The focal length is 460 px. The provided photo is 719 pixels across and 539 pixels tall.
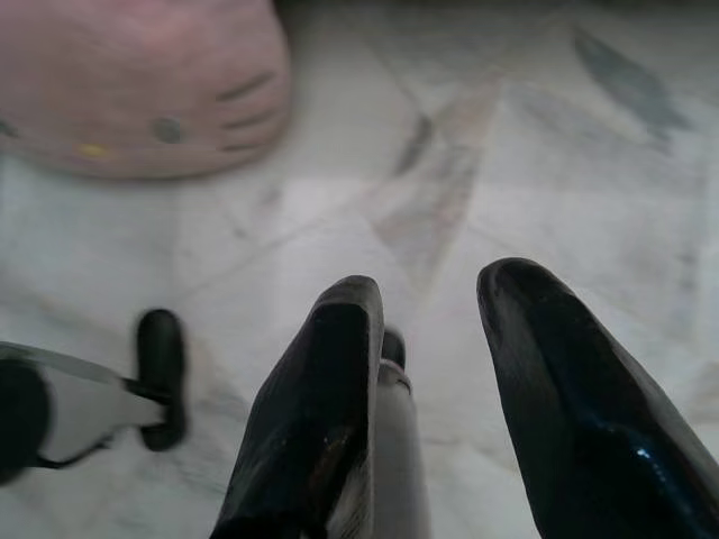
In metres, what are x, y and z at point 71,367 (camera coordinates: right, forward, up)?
(-0.241, 0.380, -0.089)

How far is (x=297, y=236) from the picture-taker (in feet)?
2.123

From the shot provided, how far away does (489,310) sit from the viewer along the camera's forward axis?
3.69 inches

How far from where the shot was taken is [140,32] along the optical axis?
416 mm

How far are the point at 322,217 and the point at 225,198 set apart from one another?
14.3 cm

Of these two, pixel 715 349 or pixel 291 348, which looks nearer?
pixel 291 348

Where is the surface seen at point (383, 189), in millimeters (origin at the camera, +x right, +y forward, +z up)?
(36, 651, 104)

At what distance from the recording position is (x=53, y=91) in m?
0.459

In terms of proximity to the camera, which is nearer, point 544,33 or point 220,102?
point 220,102

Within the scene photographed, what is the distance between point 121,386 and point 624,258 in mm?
656

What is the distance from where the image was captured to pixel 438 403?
62.8 cm

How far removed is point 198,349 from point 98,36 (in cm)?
39.8

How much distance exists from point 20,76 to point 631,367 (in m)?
0.566

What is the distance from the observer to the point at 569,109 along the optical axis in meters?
0.674

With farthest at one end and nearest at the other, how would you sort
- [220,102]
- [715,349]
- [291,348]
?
[715,349], [220,102], [291,348]

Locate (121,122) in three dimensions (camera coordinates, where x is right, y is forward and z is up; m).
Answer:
(-0.261, 0.500, 0.153)

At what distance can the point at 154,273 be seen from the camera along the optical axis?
64.9 cm

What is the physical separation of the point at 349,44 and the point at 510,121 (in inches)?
10.97

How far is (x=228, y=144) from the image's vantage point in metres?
0.574

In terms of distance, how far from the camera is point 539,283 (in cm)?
8.2

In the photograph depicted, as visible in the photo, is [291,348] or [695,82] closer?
[291,348]

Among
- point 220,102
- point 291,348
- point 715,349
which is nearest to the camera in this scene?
point 291,348

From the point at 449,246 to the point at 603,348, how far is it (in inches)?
23.14
